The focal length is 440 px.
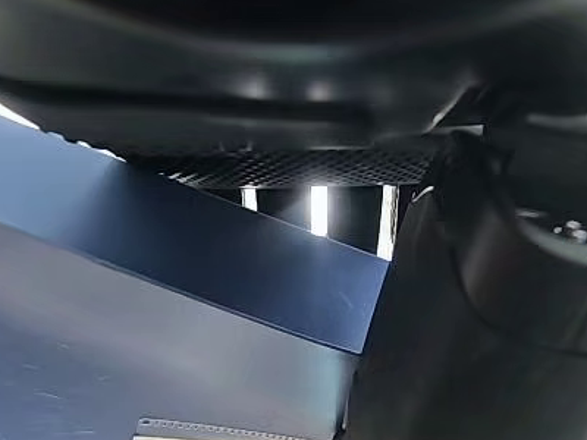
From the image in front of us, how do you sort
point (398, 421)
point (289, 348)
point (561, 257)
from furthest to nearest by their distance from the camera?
point (289, 348), point (398, 421), point (561, 257)

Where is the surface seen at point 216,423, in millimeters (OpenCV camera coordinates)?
(-20, 52, 109)

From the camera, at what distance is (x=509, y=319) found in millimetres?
53

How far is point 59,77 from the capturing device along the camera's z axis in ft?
0.21

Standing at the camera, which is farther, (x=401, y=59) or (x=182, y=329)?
(x=182, y=329)

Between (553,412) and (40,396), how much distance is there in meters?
0.11

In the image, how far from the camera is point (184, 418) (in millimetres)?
110

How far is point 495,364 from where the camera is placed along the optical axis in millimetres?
56

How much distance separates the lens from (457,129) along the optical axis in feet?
0.21

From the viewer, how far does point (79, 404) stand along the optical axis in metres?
0.11

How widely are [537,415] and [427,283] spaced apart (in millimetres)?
24

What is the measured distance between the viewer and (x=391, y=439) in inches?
2.80

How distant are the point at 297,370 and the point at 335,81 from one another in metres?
0.06

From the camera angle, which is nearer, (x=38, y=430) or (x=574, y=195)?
(x=574, y=195)

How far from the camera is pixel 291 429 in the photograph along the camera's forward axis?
0.348 feet

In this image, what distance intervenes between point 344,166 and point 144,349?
0.06 meters

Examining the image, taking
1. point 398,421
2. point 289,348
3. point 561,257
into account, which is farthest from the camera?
point 289,348

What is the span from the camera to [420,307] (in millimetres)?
65

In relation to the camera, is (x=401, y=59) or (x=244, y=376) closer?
(x=401, y=59)

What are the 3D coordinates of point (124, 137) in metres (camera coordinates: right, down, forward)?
(-0.025, -0.012, 0.071)

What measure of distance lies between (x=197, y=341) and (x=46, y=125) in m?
0.05

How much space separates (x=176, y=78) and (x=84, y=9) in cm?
1.2

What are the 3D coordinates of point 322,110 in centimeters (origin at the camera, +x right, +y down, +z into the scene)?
(0.4, -1.5, 6.4)
